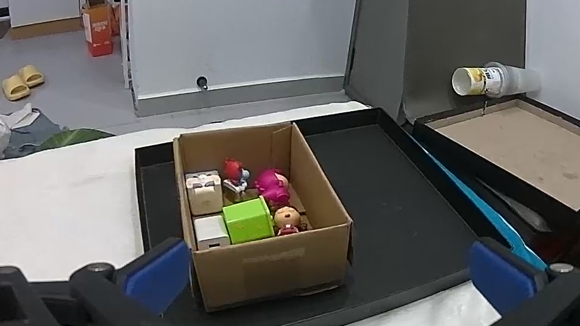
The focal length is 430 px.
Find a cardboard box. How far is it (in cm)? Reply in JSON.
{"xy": [308, 260], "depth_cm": 40.3}
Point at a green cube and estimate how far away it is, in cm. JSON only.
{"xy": [248, 219], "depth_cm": 46.3}
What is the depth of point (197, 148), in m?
0.519
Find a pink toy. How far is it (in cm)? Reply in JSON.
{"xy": [270, 182], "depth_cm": 53.9}
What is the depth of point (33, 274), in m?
0.397
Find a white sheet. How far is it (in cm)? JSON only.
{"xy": [46, 213], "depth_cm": 48.2}
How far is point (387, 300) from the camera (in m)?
0.415
